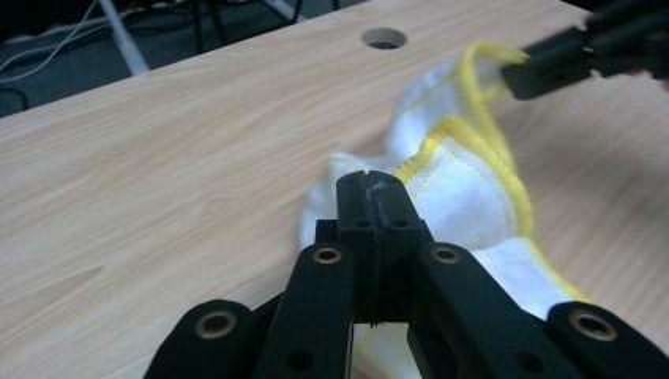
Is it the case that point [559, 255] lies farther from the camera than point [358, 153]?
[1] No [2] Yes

1

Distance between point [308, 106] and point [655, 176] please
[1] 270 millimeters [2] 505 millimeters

1

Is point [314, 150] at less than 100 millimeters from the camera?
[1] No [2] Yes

1

